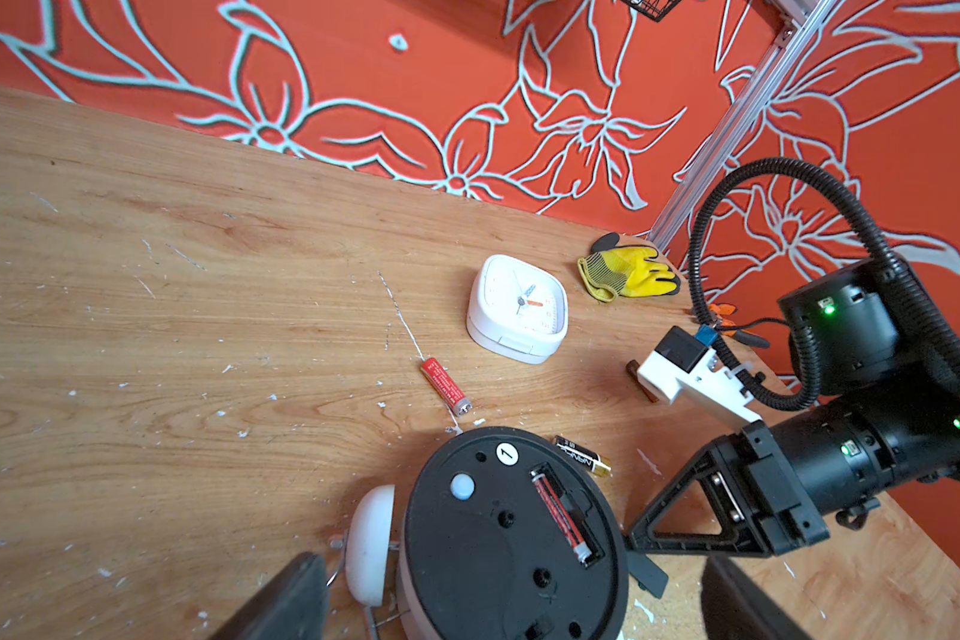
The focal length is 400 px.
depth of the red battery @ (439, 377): 30.3 centimeters
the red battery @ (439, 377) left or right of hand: Left
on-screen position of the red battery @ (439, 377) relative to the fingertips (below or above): Above
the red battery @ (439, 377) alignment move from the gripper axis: Left by 6.3 centimeters and down by 6.8 centimeters
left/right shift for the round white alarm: Left by 0.4 centimeters
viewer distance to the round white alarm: 38.1 centimeters
